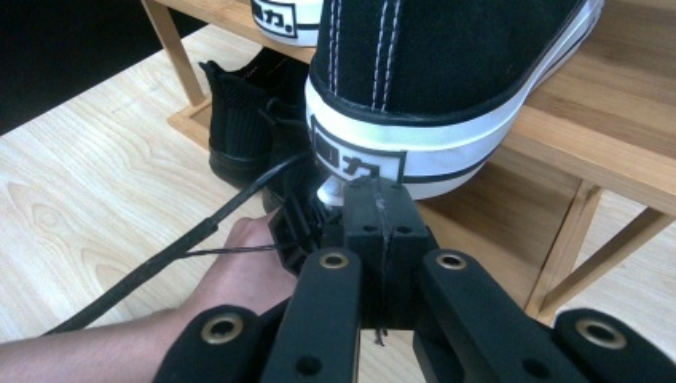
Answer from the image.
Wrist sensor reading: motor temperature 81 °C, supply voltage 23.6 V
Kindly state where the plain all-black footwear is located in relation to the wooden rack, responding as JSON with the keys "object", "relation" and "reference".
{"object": "all-black footwear", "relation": "on", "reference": "lower level of the wooden rack"}
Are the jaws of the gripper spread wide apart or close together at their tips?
Close together
Could you figure out which of pixel [275, 19] and pixel [129, 120] is farther away?
pixel [129, 120]
Distance between pixel [275, 19] and pixel [141, 152] please
Report lengths in cm.
31.7cm
Judging from the image, how far is pixel [129, 120] from the sneaker at [445, 88], in cm?
46.4cm
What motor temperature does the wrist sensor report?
81 °C
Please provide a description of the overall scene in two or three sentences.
A black gripper is positioned in front of a wooden rack that holds footwear, with a dark shoe with a thick white sole close to the jaws. Further footwear is visible on the rack, including black shoes on the lower level. A person's hand and forearm extend in from the left above a light wood-patterned surface.
What is the distance between the camera and the sneaker at [445, 88], in cm?
11.7cm
